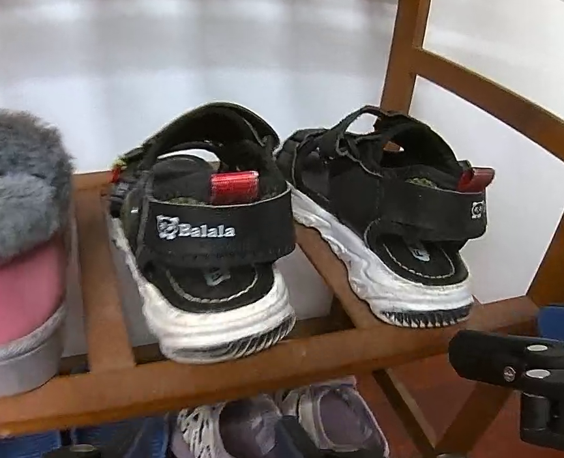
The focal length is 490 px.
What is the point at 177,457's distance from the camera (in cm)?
36.7

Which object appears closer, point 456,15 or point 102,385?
point 102,385

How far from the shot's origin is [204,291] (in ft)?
0.689

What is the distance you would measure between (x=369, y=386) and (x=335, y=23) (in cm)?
38.4

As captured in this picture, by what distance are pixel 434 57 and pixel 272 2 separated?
13.2cm

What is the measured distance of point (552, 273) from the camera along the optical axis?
0.283 metres

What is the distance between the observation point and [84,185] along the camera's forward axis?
0.347m

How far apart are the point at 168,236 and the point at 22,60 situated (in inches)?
8.24

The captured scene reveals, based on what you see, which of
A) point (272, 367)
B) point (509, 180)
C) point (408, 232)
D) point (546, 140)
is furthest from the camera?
point (509, 180)

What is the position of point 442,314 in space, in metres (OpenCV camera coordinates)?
(0.088, 0.044, 0.254)

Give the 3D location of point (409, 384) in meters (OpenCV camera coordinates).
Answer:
(0.157, 0.181, 0.557)

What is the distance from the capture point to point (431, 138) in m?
0.269

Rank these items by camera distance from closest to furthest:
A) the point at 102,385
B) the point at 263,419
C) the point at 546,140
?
the point at 102,385 → the point at 546,140 → the point at 263,419

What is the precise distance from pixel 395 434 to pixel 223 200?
384 millimetres

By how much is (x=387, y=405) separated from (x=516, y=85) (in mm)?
387

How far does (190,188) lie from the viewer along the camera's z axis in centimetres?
19.9

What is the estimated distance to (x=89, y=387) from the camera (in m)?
0.192

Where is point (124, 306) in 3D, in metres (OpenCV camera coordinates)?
(-0.083, 0.040, 0.248)

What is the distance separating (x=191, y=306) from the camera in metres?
0.210

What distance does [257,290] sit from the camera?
216 mm

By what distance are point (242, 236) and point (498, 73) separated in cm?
41.3

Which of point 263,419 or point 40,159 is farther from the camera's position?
point 263,419

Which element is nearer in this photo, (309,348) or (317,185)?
(309,348)
